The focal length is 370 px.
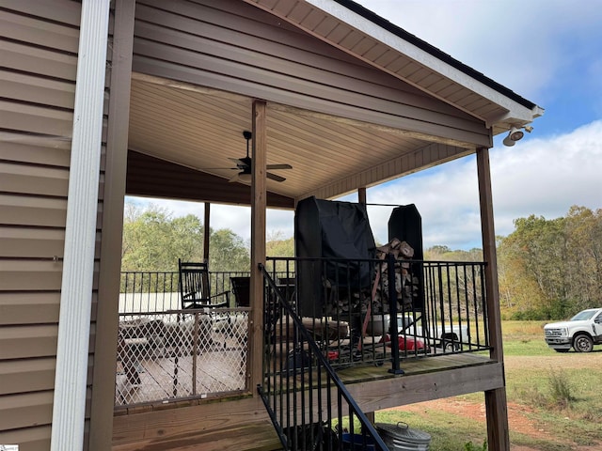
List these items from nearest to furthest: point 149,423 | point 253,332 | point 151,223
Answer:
point 149,423 < point 253,332 < point 151,223

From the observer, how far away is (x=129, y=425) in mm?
2215

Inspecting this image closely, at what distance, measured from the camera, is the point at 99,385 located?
1.53 meters

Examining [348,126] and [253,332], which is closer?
[253,332]

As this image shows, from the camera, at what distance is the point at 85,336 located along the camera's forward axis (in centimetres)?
147

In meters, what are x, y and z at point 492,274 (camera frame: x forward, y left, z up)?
(3.92, -2.03, -0.52)

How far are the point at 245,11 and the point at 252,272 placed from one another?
6.72 ft

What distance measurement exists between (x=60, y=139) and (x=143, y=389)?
189 centimetres

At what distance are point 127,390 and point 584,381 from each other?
1216 cm

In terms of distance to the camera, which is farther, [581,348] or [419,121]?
[581,348]

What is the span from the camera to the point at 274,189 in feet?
24.8

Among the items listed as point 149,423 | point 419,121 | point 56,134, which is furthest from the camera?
point 419,121

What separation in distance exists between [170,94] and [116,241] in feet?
10.4

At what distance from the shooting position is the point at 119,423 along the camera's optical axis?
7.17 feet

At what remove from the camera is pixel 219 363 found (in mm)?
3172

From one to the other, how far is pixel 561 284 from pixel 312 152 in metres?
15.9

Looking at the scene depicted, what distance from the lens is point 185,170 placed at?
7.09m

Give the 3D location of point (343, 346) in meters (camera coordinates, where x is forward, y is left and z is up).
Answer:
(4.14, -0.48, -1.36)

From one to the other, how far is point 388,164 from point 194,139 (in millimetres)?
2984

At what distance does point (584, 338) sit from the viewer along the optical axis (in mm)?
11641

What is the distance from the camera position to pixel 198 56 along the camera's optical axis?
2707 mm

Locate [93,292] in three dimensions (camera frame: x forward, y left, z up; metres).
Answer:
(1.58, 0.89, -0.29)

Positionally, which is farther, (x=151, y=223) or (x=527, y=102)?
(x=151, y=223)
